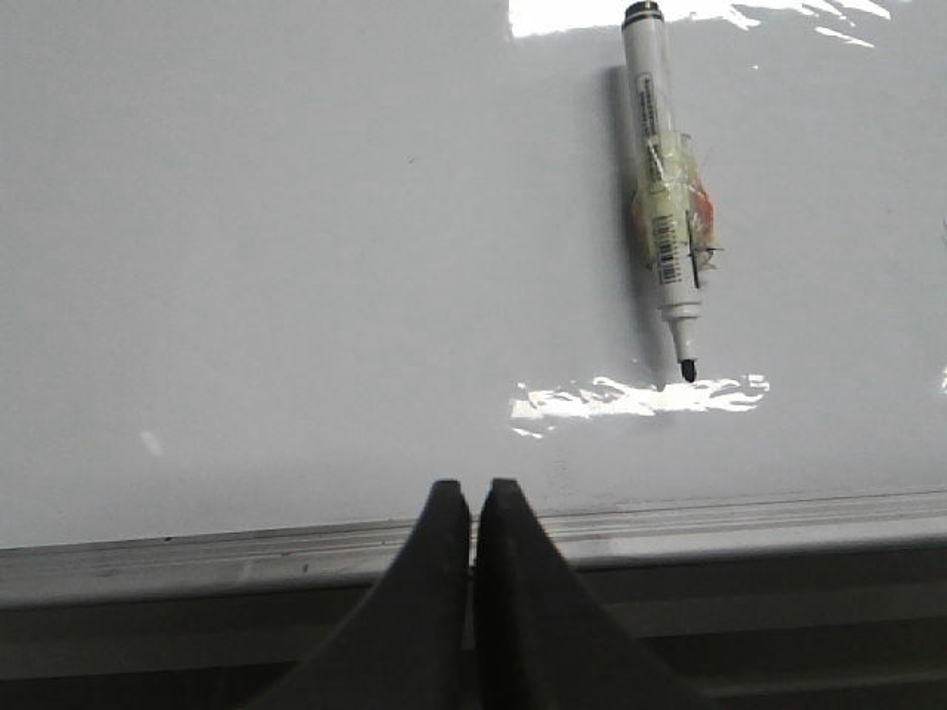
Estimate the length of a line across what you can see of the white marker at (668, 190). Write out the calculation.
Real size ≈ 1.7 cm
Endpoints: (638, 194), (688, 189)
Size in pixels = √((688 − 638)² + (194 − 189)²) = 50 px
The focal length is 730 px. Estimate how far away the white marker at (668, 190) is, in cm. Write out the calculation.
Distance = focal length × real size / size in pixels = 730 × 1.7 / 50 = 24.8 cm
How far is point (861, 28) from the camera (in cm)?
28.8
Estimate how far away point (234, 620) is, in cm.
25.7
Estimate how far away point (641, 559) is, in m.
0.25
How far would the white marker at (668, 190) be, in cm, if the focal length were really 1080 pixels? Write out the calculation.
Distance = focal length × real size / size in pixels = 1080 × 1.7 / 50 = 36.7 cm
